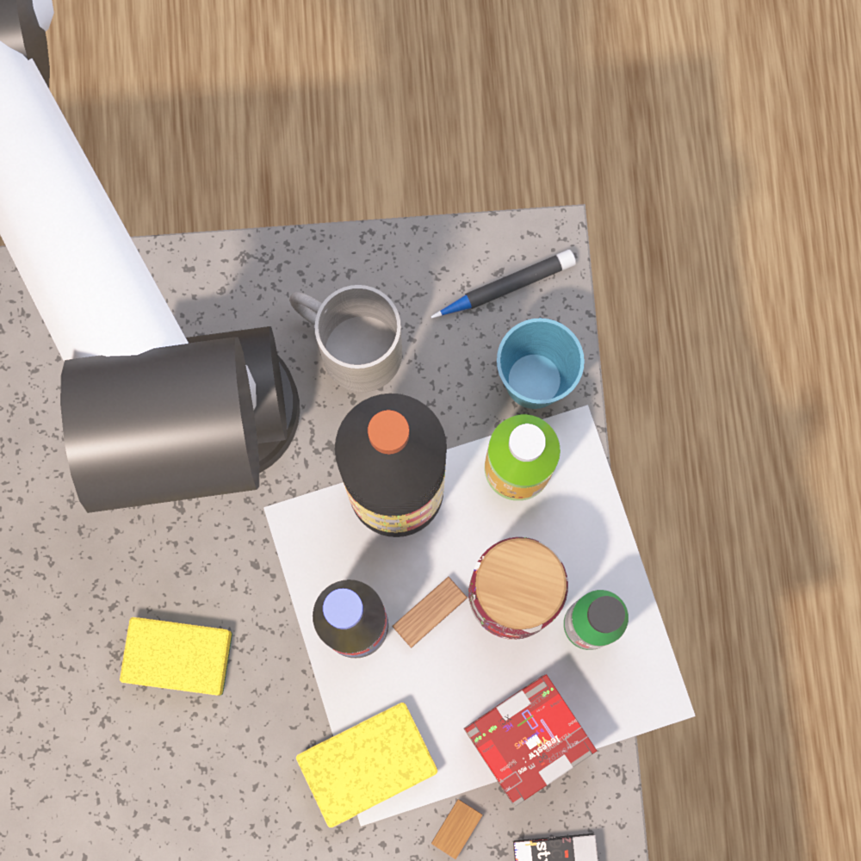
> Give me the depth of the marker at pixel (511,282). Report lengths in centimeters.
149 cm
> Camera-to-box at pixel (529,740) range in centimeters?
136 cm
> between the block at pixel (430,612) and the bottle at pixel (393,463) which is further from camera
The block
> What's the straight distance from the block at pixel (430,612) over to the marker at pixel (511,282) in centimeters?
32 cm
> Tell me the distance from the camera to the spot at (858,213). Report lengths in centimeters.
216 cm
